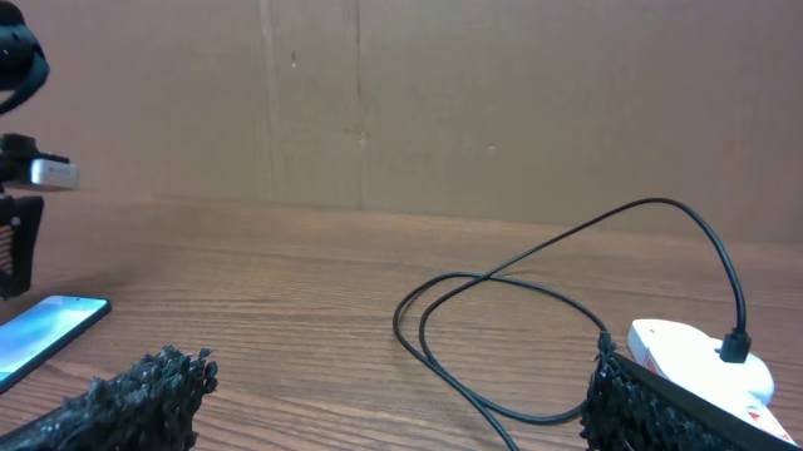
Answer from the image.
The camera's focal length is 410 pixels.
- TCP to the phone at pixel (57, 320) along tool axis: 0.24 metres
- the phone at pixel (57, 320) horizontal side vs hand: left
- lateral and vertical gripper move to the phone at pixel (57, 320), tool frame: left 0.33 metres, down 0.18 metres
